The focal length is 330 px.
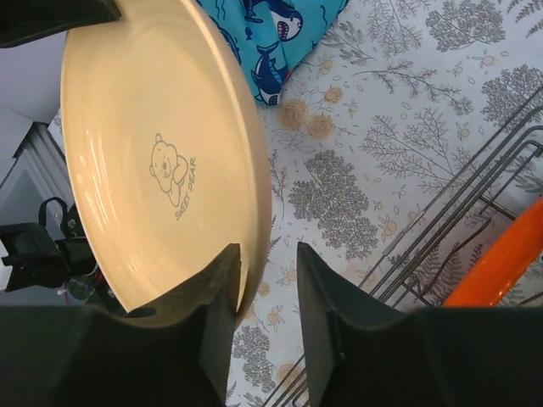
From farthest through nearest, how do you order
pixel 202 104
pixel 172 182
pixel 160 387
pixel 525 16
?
pixel 525 16, pixel 172 182, pixel 202 104, pixel 160 387

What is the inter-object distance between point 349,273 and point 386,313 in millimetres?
316

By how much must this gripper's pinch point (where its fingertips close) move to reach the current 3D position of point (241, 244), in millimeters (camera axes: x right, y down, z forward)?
(-12, -2, 1)

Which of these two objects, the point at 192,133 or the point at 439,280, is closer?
the point at 192,133

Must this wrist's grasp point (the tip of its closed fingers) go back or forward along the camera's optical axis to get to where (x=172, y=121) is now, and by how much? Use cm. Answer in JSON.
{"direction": "forward", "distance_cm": 3.1}

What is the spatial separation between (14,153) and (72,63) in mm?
597

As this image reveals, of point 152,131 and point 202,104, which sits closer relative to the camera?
point 202,104

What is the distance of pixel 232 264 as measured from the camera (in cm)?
11.5

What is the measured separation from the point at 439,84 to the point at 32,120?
697 millimetres

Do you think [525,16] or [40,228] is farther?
[40,228]

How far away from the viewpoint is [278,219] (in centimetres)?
41.8

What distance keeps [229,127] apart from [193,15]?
0.045 metres

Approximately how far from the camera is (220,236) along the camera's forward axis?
0.552 feet

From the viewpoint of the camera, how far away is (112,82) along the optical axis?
20.4 centimetres

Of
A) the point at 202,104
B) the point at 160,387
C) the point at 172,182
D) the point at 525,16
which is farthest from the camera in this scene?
the point at 525,16

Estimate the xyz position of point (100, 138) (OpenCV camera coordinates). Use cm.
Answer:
(-11.8, -4.7, 22.8)

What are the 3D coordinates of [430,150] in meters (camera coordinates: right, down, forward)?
(0.165, -0.059, 0.345)

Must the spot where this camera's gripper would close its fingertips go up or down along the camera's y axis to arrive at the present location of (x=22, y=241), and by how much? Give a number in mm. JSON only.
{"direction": "down", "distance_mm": 27}

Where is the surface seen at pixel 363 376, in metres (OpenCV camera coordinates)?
(0.014, 0.025, 0.049)

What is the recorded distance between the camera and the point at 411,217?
13.84 inches

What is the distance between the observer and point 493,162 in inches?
12.60

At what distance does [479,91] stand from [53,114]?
2.344 ft

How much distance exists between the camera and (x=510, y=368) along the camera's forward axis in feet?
0.100

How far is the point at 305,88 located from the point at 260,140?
0.309m

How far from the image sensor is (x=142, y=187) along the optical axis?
216 millimetres

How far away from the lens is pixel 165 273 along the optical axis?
8.20 inches

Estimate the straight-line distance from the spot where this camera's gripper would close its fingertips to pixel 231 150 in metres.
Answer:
0.048
